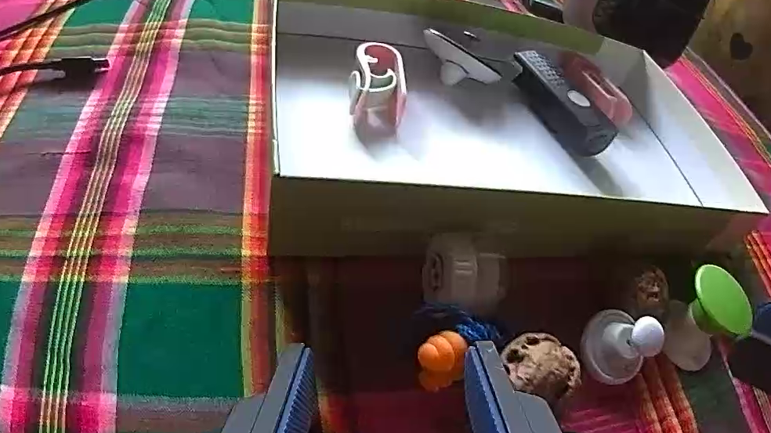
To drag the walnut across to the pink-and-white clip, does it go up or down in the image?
up

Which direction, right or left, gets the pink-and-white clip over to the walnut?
right

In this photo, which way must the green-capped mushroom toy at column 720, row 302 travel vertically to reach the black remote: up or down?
up

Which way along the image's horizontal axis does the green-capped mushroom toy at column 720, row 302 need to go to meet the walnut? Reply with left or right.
left

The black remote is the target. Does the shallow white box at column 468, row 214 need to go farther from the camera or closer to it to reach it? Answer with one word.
farther

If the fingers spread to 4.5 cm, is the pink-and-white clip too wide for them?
no

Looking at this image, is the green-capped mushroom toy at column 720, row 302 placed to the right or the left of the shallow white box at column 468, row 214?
right

